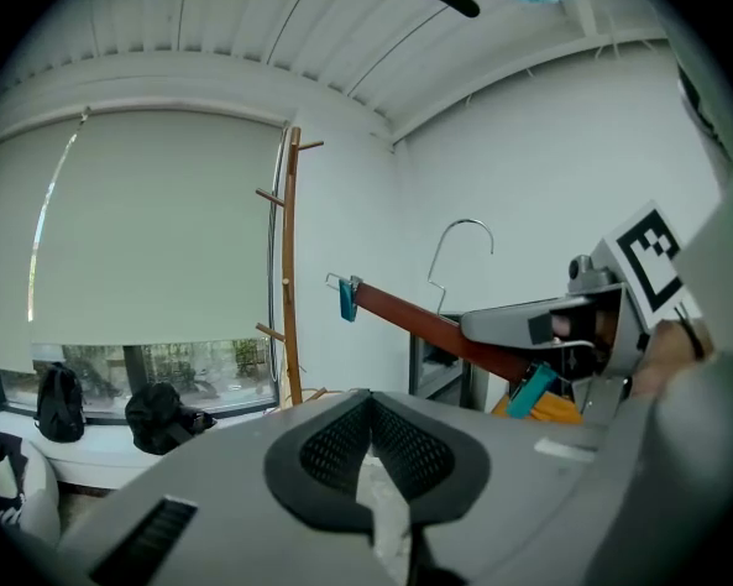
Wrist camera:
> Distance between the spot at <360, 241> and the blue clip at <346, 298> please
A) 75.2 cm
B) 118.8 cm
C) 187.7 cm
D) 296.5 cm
B
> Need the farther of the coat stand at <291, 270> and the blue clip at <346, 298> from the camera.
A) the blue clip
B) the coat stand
B
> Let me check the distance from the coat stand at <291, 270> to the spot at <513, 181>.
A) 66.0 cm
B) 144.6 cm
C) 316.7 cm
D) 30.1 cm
B
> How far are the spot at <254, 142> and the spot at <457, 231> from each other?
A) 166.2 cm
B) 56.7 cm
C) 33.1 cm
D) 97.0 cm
A
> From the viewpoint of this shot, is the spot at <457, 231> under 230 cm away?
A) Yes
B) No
A
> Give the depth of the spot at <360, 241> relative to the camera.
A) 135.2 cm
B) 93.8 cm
A
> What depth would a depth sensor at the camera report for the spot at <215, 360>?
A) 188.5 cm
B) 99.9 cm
B
